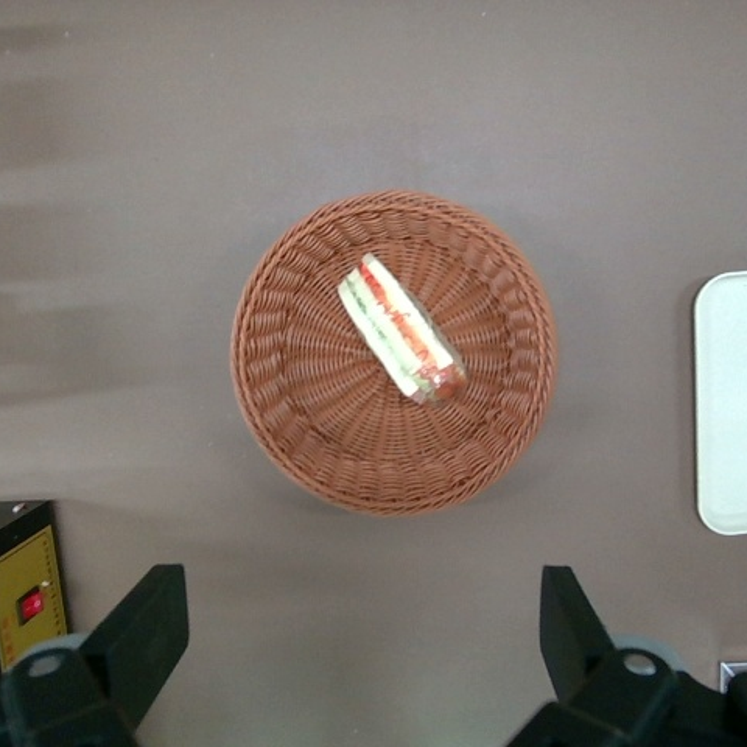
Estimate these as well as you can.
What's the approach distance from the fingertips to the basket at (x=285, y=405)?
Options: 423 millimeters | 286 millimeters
423 millimeters
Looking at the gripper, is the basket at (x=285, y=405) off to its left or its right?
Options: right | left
left
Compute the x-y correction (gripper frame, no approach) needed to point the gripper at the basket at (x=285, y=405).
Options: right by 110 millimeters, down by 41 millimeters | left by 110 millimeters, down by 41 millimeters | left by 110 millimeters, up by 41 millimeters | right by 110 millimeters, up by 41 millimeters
left by 110 millimeters, down by 41 millimeters
